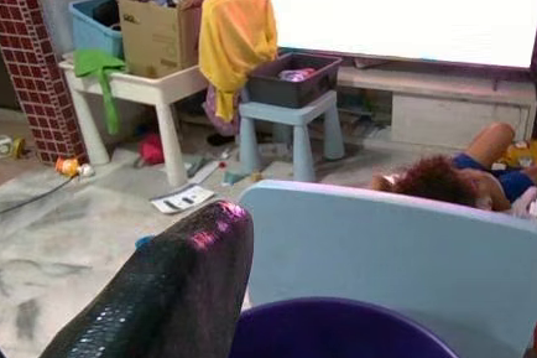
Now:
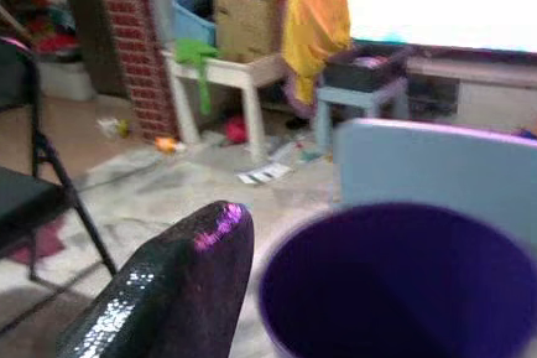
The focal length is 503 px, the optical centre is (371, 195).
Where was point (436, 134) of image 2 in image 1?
[359, 199]
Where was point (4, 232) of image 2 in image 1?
out of view
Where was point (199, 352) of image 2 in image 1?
on the gripper
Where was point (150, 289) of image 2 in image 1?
on the gripper
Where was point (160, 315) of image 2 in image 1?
on the gripper
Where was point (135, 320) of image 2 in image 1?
on the gripper
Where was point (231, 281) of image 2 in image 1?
on the gripper
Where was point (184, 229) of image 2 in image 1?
on the gripper
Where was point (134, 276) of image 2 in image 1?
on the gripper
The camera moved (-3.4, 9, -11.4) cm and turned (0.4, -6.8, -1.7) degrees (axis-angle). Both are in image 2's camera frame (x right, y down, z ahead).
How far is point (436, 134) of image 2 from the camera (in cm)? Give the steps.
Match in image 1: (359, 199)
Lens distortion: small
With the camera's turn undone = (359, 199) rotated by (-0.4, 6.8, 1.7) degrees = (419, 203)
Shift in y = 203 - 134 = 69 px
Pixels from centre = 203 - 195 = 8 px
Depth = (focal length * move down - pixels from centre * move ahead) / shift = (503 * 9 - 8 * (-11.4)) / 69 = (4527 - (-91.2)) / 69 = 4618.2 / 69 = 66.9 cm
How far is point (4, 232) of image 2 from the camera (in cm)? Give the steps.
Match in image 1: out of view, so can't triangulate
Depth by eye ≈ 95.7 cm
